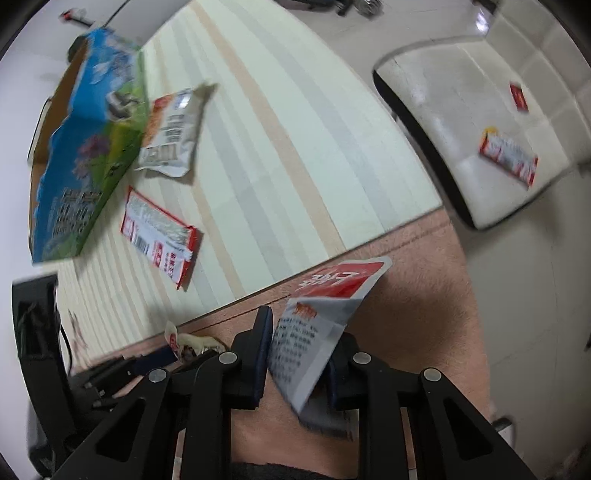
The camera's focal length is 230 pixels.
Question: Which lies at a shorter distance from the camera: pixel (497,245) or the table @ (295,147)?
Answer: the table @ (295,147)

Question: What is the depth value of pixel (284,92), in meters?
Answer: 0.164 m

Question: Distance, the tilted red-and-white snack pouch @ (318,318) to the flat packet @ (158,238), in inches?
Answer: 7.9 in

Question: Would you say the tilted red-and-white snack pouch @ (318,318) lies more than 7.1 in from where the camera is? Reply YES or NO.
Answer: NO

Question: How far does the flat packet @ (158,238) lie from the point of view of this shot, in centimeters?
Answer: 21.4 cm

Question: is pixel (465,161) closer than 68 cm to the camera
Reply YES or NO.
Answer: YES

